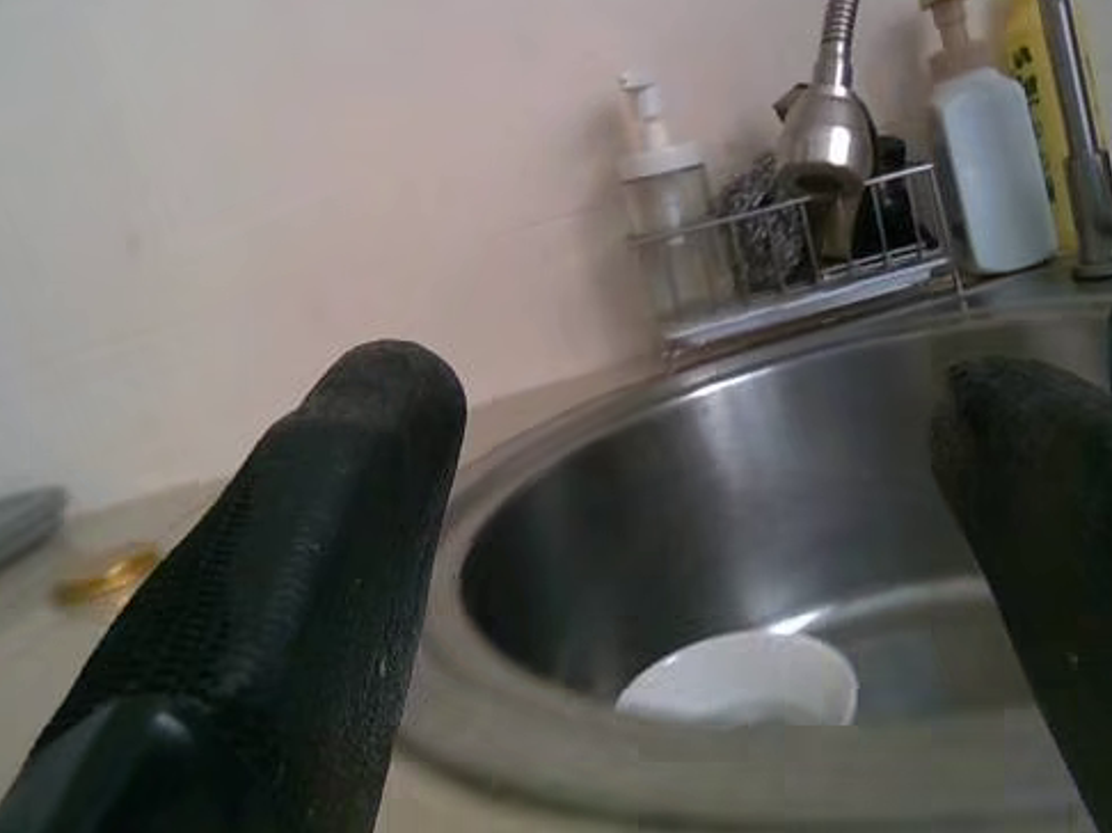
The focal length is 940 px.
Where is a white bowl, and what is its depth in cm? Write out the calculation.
Pixel: (735, 676)
Edges: (634, 677), (856, 673)
Size in pixels = sqrt((856 - 634)**2 + (677 - 673)**2) = 222 px
True size ~ 11.9 cm
Distance from the camera = focal length * true size / size in pixels = 940 * 11.9 / 222 = 50.4 cm
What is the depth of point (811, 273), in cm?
62.0
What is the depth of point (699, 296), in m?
0.623
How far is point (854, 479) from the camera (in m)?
0.577
